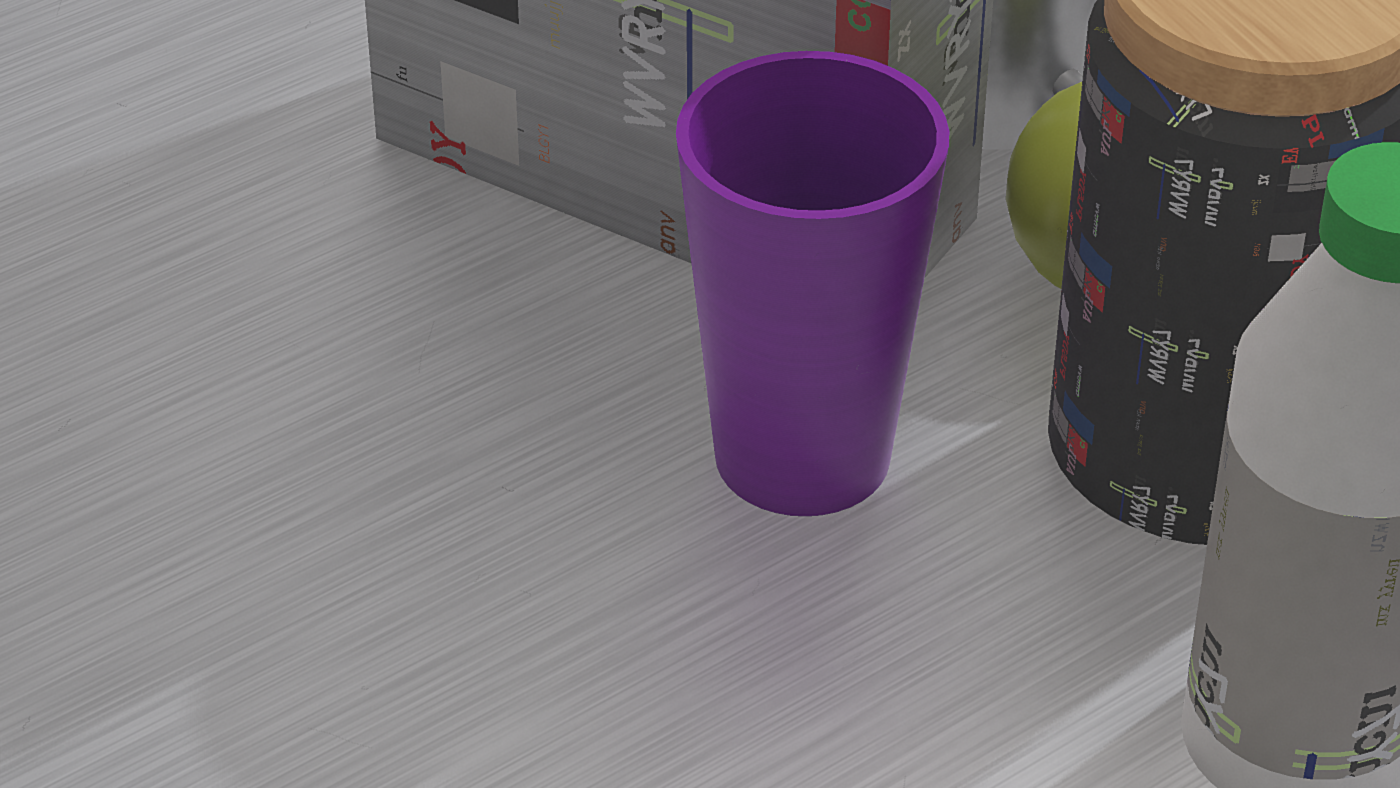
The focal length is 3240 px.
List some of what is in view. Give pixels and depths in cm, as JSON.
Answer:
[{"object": "cup", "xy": [808, 276], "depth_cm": 76.4}]

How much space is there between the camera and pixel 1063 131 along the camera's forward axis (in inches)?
33.79

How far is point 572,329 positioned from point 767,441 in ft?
0.306

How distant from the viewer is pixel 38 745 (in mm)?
770

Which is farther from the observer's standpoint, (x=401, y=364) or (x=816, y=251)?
(x=401, y=364)

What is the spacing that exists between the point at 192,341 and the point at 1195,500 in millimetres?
274

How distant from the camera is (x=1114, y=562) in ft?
2.677

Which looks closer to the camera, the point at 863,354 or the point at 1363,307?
the point at 1363,307

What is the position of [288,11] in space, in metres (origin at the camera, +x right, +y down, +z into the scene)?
(-0.126, -0.117, 0.991)

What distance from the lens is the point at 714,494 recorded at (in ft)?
2.737

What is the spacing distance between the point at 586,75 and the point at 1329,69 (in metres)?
0.235

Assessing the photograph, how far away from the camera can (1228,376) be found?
0.774 m

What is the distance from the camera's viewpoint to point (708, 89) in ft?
2.579

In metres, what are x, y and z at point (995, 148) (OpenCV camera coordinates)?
(0.086, -0.071, 0.940)

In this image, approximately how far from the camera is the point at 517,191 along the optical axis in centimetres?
92.3

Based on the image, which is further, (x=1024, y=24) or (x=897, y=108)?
(x=1024, y=24)

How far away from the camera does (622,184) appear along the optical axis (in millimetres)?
897

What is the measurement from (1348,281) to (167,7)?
450 mm
